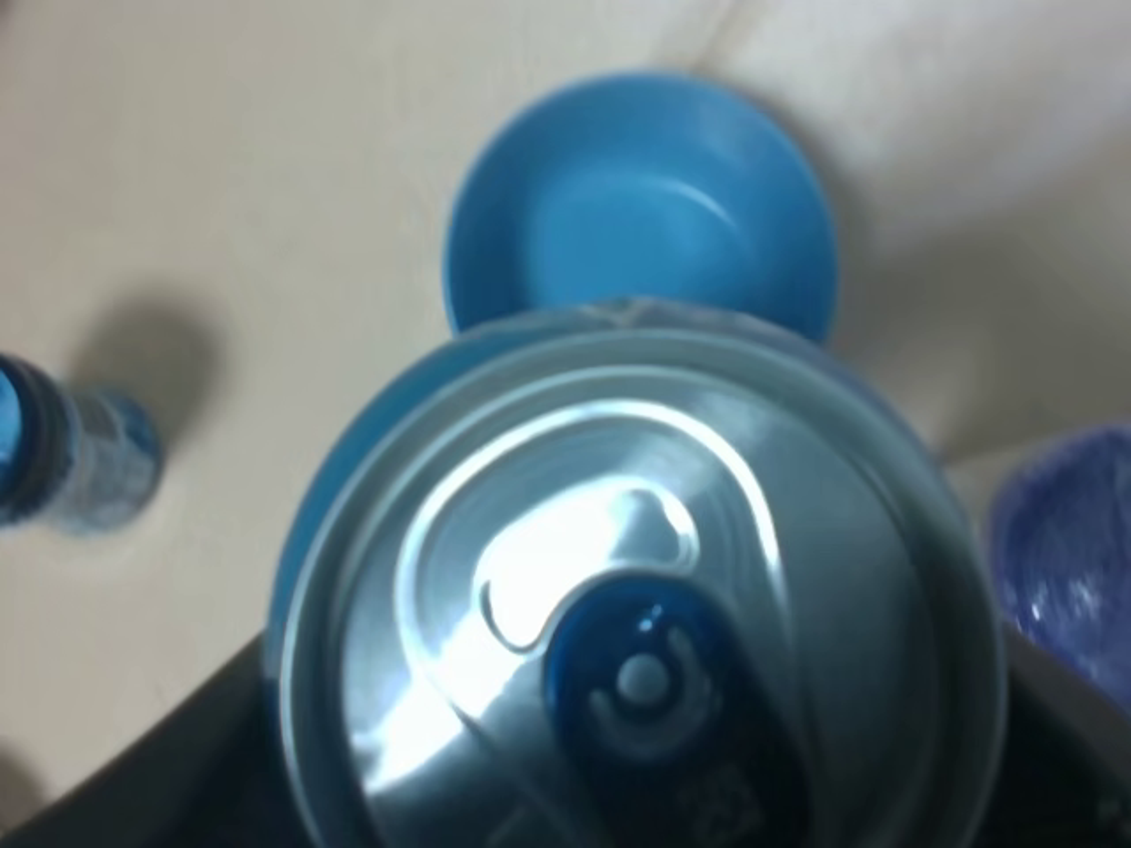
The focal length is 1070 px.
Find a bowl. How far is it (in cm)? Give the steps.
Location: (640, 198)
Edges: (456, 200), (827, 210)
Span in the image = √((827 − 456)² + (210 − 200)²) = 371 px
True span ≈ 11.4 cm
Distance from the camera = focal length × true span ÷ span in the image = 1070 × 11.4 ÷ 371 = 32.9 cm
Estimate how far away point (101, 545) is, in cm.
36.3
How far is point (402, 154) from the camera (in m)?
0.369
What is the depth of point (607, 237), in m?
0.356
